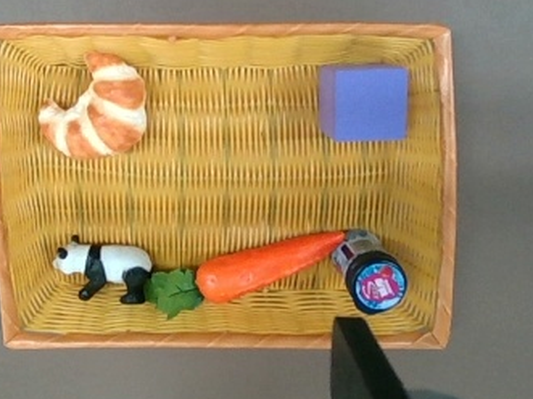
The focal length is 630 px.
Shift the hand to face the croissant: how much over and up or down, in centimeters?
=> 6.1 cm left, 2.5 cm up
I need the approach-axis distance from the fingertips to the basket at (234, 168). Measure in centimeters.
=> approx. 42.5 cm
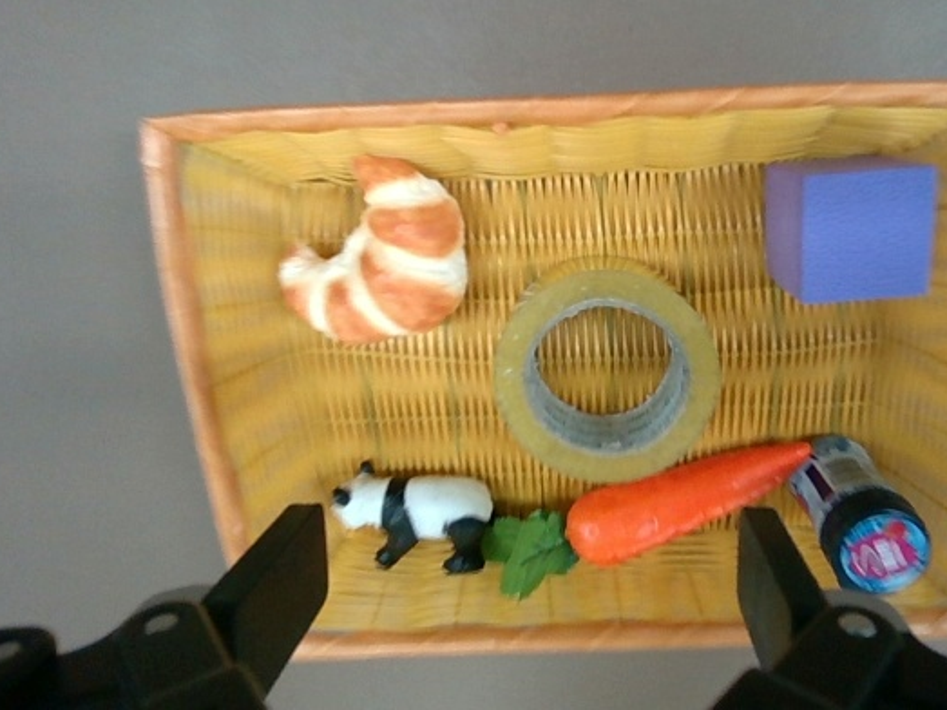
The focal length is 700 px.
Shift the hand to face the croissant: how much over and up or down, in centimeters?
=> 7.6 cm left, 4.7 cm up
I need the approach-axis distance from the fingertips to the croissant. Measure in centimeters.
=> approx. 17.6 cm
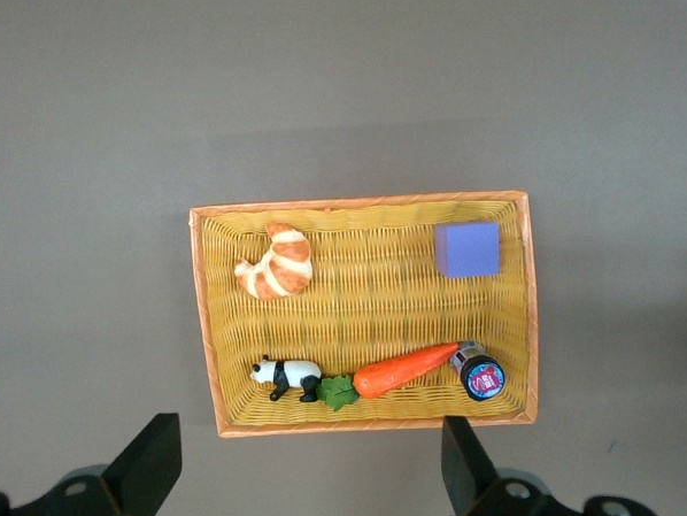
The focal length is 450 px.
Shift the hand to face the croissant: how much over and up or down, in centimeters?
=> 5.7 cm left, 3.2 cm up
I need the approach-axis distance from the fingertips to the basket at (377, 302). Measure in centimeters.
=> approx. 42.2 cm
